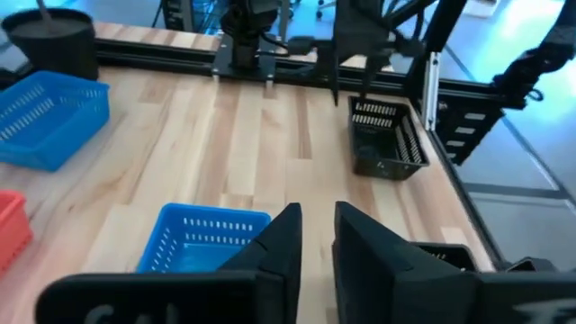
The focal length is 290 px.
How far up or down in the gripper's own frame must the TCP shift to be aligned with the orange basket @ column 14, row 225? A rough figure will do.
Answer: Shift 10 centimetres down.
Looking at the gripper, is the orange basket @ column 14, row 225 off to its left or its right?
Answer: My answer: left.
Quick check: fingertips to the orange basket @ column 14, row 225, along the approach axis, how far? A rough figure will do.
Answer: About 15 centimetres along the axis.
